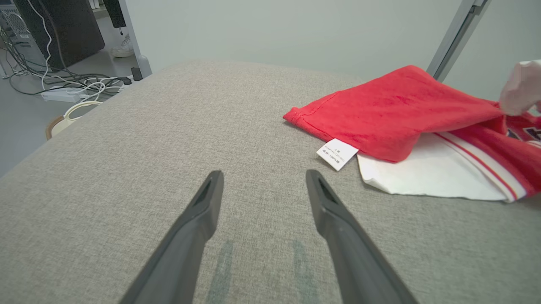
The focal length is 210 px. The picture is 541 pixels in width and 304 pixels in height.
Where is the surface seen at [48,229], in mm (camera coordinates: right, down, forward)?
(-164, 49, 146)

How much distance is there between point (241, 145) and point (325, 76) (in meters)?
0.24

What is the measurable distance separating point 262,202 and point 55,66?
169.4 cm

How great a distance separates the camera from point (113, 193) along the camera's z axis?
0.17 m

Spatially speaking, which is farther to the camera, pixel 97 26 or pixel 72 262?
pixel 97 26

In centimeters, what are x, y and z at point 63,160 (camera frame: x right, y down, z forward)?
(-19.9, -0.3, 19.3)

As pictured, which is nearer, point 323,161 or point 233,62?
point 323,161

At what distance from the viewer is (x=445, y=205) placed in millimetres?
162

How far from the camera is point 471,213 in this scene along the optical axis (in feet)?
0.52

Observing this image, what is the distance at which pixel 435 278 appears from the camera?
0.13m

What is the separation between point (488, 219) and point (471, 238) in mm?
29

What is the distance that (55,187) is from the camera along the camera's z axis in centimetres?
17.0

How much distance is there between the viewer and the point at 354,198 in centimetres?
16.5

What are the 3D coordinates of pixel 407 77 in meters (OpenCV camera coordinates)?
(0.147, -0.092, 0.217)

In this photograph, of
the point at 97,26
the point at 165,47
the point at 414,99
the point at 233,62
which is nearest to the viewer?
the point at 414,99

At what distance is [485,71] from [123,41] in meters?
2.07

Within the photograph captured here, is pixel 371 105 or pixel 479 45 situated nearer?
pixel 371 105

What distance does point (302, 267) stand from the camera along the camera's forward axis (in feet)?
0.43

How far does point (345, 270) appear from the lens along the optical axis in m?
0.06

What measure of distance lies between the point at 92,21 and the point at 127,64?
15.67 inches

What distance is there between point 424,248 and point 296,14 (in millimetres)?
645

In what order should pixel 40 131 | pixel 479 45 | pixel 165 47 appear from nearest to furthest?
pixel 479 45
pixel 165 47
pixel 40 131

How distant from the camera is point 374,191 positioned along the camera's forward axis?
17.0 cm
